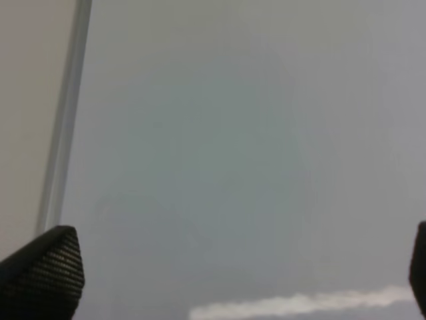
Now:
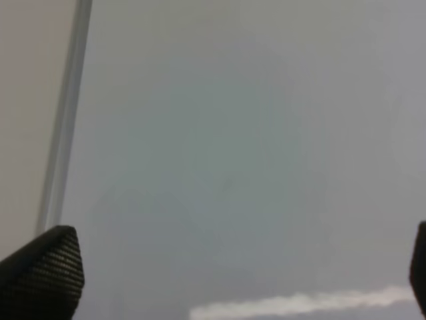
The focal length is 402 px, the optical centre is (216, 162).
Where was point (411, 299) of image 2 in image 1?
[411, 299]
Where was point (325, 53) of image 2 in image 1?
[324, 53]
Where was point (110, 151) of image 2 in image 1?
[109, 152]
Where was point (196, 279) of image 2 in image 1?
[195, 279]
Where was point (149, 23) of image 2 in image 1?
[148, 25]
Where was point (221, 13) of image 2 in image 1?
[219, 14]
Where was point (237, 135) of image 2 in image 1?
[235, 135]
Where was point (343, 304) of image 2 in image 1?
[342, 304]
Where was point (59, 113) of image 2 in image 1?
[59, 115]
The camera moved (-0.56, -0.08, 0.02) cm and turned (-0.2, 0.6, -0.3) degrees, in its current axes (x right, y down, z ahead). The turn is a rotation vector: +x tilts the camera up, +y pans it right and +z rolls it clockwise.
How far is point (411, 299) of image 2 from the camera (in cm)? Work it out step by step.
Same point in image 1: (411, 299)
Lens distortion: small
Corrected for the turn = (411, 299) rotated by (0.2, -0.6, 0.3) degrees = (405, 298)
Disparity in x = 405 - 411 = -6 px, too small to triangulate
Estimated depth: about 37.6 cm
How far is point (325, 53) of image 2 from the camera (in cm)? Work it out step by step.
Same point in image 1: (324, 53)
Lens distortion: small
Corrected for the turn = (324, 53) rotated by (0.2, -0.6, 0.3) degrees = (320, 52)
Disparity in x = 320 - 325 = -5 px, too small to triangulate
Estimated depth: about 47.4 cm
